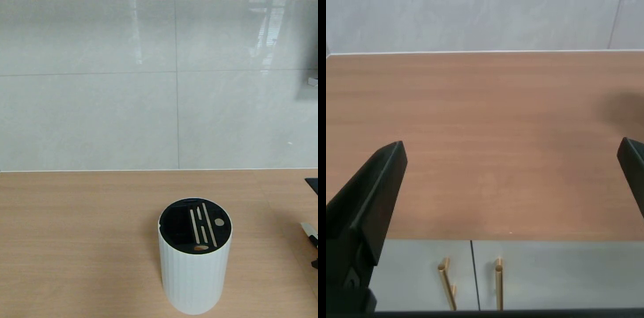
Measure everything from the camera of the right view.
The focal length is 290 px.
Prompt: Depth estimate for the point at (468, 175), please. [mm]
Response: It's roughly 424 millimeters from the lens.

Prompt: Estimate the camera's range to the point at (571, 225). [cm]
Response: Somewhere near 35.1 centimeters.

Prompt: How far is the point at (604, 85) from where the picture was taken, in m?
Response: 0.652 meters, roughly.

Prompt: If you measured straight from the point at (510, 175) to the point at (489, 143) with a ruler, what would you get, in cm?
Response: approx 8.5 centimeters

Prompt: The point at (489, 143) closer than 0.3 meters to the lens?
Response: No

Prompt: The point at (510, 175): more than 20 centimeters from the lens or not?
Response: Yes

